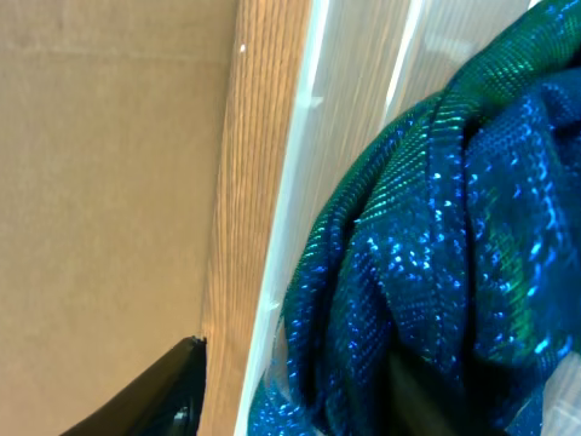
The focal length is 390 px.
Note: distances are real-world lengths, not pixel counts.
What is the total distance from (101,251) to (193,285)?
12.7 cm

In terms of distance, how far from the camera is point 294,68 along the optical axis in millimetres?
292

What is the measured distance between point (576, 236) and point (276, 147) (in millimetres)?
270

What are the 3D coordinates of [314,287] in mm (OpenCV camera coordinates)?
(6, 18, 104)

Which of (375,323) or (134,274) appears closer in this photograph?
(375,323)

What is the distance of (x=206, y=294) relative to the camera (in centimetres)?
46.7

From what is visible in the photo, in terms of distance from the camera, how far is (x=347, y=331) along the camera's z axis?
94 millimetres

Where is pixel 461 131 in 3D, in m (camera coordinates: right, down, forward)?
(0.037, -0.019, 0.084)

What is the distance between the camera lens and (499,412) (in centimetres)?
8.6

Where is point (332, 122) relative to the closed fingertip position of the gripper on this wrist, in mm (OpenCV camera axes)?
(30, -100, 180)

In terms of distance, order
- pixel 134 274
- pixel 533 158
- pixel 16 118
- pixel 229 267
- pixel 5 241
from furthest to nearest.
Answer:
pixel 229 267 → pixel 134 274 → pixel 5 241 → pixel 16 118 → pixel 533 158

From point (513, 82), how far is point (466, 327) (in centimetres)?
5.5

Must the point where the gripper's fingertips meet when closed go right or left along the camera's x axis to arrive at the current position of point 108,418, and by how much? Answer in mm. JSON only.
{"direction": "left", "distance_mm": 27}

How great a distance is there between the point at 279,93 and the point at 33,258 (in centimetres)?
22.7

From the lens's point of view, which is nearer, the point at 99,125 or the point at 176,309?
the point at 99,125

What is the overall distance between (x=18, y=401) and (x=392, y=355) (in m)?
0.40

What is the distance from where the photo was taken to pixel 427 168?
0.08 meters

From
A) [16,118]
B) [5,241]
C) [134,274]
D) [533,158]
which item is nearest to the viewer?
[533,158]

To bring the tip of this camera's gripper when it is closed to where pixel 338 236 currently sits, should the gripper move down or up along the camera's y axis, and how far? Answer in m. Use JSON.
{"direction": "up", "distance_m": 0.029}

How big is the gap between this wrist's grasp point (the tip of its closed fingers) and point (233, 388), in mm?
434

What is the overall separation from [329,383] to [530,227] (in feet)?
0.19

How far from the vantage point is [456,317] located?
8.0cm

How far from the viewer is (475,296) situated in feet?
0.26

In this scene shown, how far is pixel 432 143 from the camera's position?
0.09 m

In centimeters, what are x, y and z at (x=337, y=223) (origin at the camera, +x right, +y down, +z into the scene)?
(1.2, 0.1, 10.4)

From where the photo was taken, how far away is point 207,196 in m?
0.39

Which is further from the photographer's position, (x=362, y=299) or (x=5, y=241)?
(x=5, y=241)
